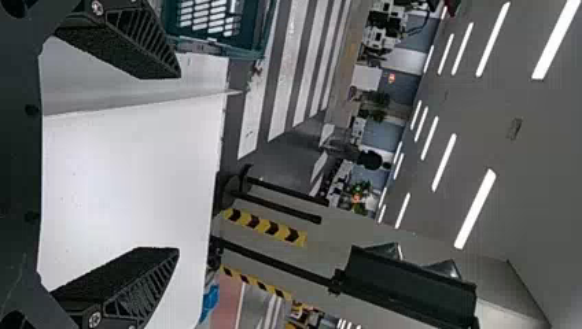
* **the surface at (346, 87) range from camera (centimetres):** 722.7
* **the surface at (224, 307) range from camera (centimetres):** 335.6
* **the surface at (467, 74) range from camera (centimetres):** 646.6
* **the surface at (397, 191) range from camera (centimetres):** 1074.6
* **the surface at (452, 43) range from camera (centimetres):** 917.6
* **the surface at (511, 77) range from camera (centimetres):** 413.6
